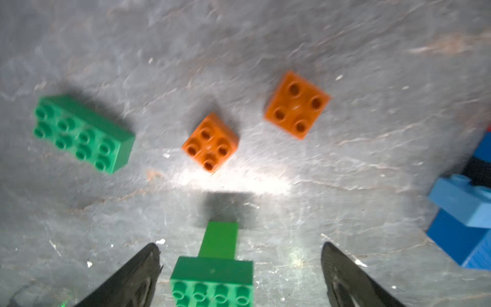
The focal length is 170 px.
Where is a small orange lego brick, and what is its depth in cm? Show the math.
Position in the image: (299, 101)
Edge pixels: (275, 93), (316, 118)
Span in the image = sqrt((316 - 275)^2 + (118 - 93)^2) = 48 px
True span ≈ 3.2 cm
Depth = focal length * true span / span in the image = 170 * 3.2 / 48 = 11.3 cm
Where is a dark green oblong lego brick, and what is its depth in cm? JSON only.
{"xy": [84, 134], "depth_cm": 13.2}
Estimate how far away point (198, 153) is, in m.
0.131
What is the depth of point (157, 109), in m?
0.141
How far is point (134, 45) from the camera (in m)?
0.125
